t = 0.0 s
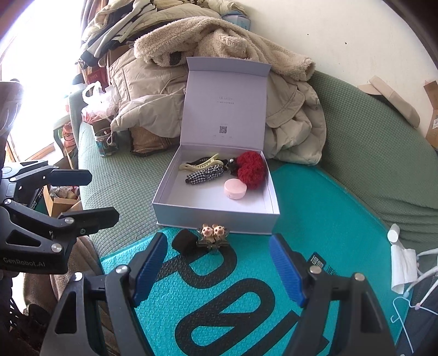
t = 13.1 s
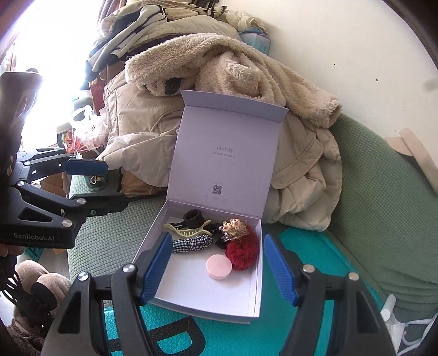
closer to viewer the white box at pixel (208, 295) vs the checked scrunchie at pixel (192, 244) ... white box
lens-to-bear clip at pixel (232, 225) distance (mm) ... 321
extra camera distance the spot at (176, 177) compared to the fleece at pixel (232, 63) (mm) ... 101
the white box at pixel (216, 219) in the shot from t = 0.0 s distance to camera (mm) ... 288
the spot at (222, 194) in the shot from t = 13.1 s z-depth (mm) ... 368
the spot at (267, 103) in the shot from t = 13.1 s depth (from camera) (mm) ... 290
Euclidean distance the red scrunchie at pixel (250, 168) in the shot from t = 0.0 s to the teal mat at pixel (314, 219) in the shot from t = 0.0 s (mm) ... 196
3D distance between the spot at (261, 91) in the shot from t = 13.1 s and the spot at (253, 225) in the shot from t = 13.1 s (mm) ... 305
